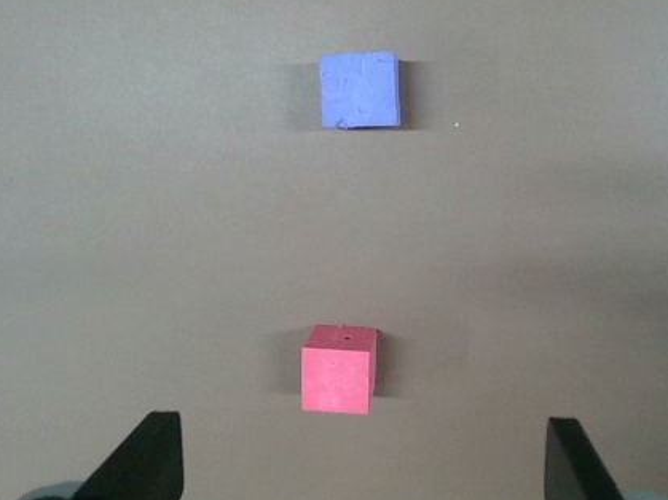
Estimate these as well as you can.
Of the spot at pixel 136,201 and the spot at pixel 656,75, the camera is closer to the spot at pixel 656,75.
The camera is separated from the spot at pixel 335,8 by 542 millimetres.
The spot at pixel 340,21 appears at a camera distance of 544 millimetres.
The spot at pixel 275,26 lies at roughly 554 millimetres from the camera.
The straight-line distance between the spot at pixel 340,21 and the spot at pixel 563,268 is 304 millimetres.
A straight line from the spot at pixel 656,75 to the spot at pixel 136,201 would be 492 millimetres long.
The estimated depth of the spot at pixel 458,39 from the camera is 530 millimetres.
